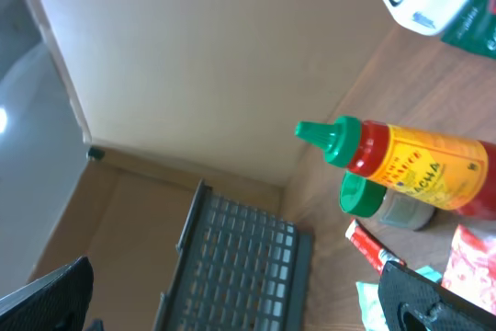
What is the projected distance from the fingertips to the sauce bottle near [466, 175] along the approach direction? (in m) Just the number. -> 0.119
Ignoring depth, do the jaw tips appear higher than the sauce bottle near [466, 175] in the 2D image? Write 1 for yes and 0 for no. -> 0
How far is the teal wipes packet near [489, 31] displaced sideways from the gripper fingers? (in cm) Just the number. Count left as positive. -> -24.5
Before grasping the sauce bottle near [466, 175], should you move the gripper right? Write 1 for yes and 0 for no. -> 1
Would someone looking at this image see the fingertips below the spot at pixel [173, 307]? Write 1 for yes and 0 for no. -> 0
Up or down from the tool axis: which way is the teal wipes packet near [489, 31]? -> up
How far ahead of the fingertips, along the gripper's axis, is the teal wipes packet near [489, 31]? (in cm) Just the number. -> 24.6
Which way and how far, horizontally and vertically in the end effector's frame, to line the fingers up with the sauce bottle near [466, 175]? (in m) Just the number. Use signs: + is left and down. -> [-0.164, 0.023]
